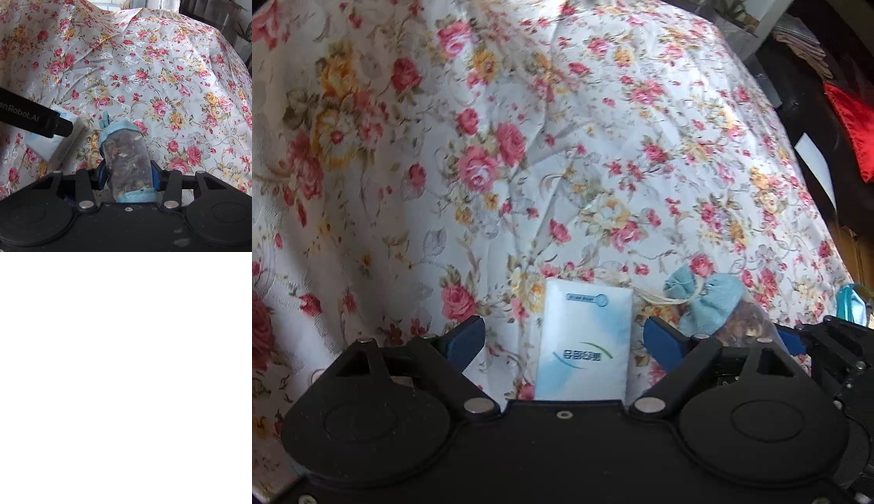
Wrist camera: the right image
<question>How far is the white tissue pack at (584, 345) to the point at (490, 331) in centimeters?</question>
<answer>5.4 centimetres</answer>
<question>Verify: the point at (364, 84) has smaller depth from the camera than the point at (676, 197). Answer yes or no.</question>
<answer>yes</answer>
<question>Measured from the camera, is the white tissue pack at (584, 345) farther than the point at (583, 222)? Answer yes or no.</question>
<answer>no</answer>
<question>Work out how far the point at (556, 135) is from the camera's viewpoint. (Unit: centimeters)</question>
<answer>19.3 centimetres</answer>
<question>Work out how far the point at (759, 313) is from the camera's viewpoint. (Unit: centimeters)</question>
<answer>14.7 centimetres</answer>
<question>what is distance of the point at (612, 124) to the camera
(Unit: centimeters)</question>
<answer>23.1 centimetres</answer>
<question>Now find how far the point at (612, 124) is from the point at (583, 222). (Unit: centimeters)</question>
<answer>10.1 centimetres</answer>
